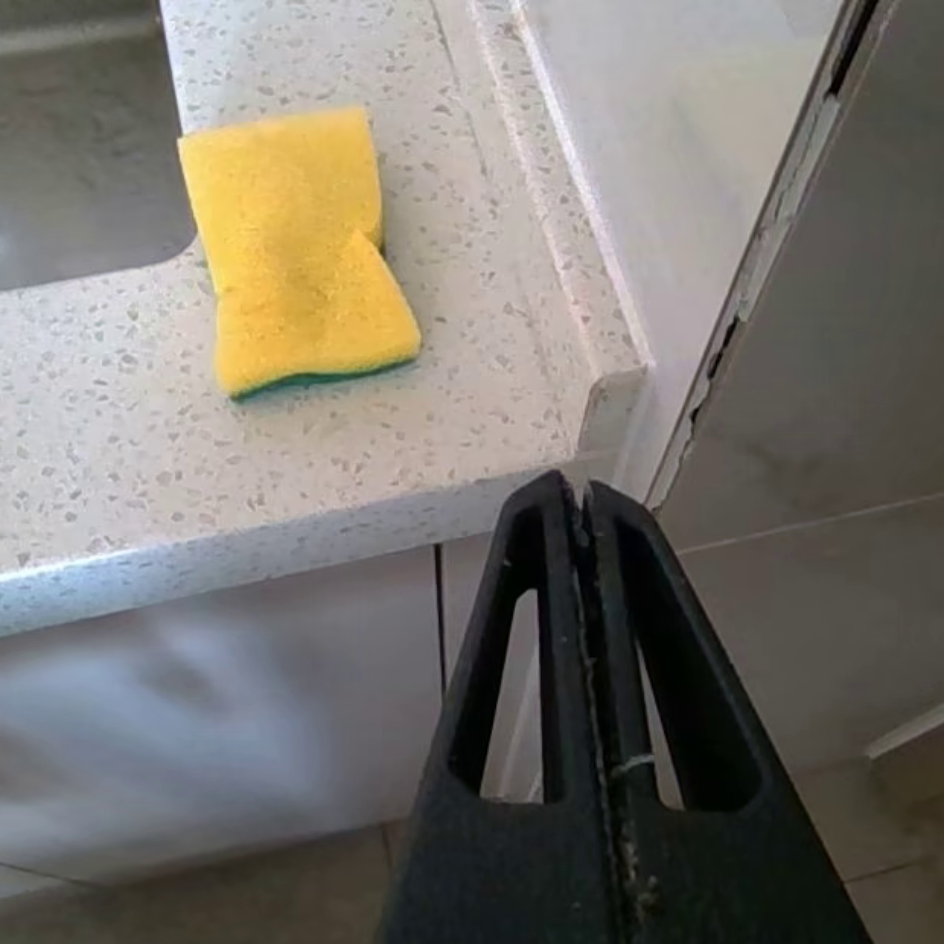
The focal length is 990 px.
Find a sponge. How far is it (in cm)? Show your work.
Position in the image: (299, 251)
Endpoints: (208, 266), (381, 234)
Apparent span = √((381 - 208)² + (266 - 234)²) = 176 px
Real span ≈ 5.5 cm
Distance = focal length · real span / apparent span = 990 · 5.5 / 176 = 30.9 cm
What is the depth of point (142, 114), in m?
0.636
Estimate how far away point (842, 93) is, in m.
0.157
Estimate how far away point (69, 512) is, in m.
0.284
